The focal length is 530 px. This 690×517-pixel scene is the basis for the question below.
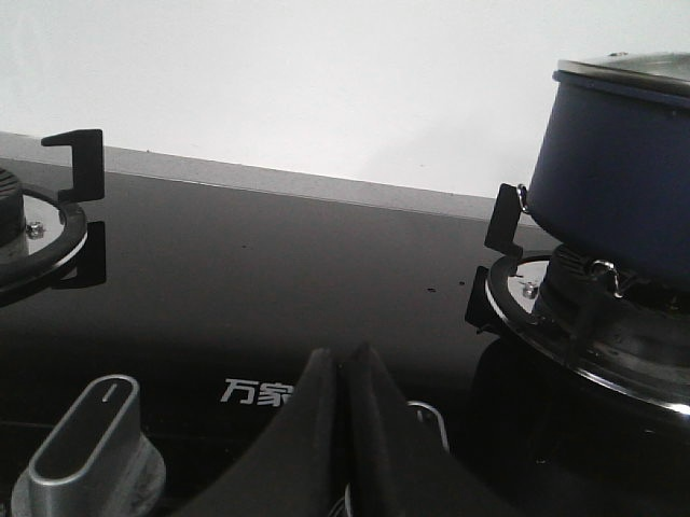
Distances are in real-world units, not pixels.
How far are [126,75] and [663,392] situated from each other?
50.7cm

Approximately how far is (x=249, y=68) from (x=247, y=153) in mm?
85

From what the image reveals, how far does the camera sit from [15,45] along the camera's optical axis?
20.02 inches

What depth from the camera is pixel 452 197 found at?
56.1cm

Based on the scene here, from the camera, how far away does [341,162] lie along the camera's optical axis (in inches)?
22.18

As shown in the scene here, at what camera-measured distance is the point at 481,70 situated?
530 millimetres

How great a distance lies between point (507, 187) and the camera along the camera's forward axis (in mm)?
374

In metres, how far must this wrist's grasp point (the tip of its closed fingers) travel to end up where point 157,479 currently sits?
0.088

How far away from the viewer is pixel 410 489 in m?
0.066

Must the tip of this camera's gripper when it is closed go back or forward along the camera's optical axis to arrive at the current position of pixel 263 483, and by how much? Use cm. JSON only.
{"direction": "back", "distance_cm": 5.0}

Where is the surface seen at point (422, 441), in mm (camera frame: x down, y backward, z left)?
(30, -78, -11)

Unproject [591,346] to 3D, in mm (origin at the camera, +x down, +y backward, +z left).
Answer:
(57, -281, -129)

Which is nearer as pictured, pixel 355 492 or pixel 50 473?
pixel 355 492

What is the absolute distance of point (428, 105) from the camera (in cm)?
54.1

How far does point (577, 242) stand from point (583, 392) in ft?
0.246

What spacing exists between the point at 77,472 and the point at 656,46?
1.955ft

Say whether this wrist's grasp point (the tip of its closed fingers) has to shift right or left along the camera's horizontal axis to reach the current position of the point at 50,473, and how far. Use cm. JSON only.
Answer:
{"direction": "left", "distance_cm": 7.3}

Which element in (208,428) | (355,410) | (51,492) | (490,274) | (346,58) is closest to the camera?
(355,410)

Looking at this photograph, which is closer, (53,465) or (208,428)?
(53,465)

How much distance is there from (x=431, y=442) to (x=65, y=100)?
56.3cm

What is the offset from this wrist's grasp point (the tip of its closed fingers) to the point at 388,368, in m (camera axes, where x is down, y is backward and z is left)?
(0.033, -0.151, -0.022)

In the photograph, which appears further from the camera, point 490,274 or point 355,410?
point 490,274

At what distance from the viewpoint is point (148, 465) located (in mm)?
168

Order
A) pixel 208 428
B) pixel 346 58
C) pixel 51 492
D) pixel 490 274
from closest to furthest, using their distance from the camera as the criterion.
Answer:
pixel 51 492 < pixel 208 428 < pixel 490 274 < pixel 346 58

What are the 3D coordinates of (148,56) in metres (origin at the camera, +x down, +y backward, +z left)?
(-0.174, -0.515, 0.190)

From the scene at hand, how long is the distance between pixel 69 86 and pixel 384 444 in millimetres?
555

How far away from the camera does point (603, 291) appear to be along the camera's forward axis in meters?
0.269
